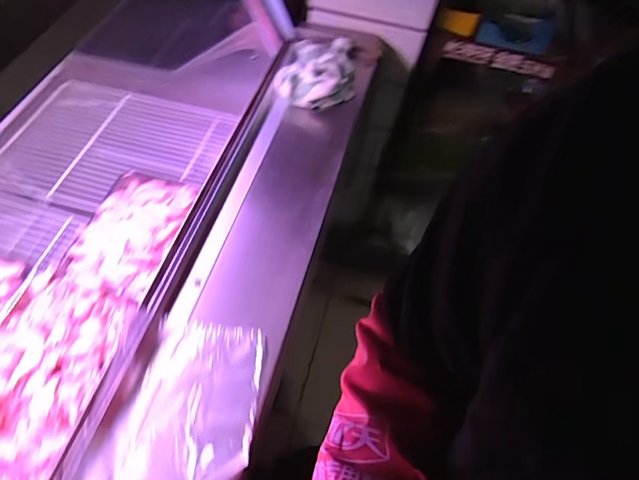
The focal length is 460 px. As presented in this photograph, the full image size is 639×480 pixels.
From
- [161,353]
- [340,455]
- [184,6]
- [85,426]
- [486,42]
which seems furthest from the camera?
[184,6]

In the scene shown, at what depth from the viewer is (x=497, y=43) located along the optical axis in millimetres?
1187

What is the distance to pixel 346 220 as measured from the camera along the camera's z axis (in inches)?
69.60

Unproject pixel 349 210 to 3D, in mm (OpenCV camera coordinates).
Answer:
(101, -102, 1739)

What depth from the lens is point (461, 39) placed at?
1209 millimetres

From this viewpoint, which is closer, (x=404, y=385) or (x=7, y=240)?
(x=404, y=385)

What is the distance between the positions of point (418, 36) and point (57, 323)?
1.029 metres

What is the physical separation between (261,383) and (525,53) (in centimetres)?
100.6

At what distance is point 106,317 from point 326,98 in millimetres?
646

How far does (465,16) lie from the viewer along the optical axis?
47.09 inches

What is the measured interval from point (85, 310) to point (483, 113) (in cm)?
132.0

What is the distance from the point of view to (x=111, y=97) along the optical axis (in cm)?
134.9

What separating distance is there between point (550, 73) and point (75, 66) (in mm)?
1239

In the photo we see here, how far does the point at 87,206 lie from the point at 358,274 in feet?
2.772

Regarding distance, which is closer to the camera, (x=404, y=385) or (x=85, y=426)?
(x=404, y=385)

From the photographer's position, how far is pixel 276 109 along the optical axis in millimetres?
999

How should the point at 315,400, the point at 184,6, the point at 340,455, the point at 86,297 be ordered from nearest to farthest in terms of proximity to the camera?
1. the point at 340,455
2. the point at 86,297
3. the point at 315,400
4. the point at 184,6

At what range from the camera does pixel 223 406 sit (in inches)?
23.78

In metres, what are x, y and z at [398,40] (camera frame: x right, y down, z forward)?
(0.180, -0.472, 1.177)

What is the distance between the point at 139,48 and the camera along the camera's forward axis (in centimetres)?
170.7

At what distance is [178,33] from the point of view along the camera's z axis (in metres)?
1.688

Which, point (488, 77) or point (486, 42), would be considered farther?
point (488, 77)

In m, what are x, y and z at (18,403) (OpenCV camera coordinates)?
(-0.531, 0.289, 0.737)
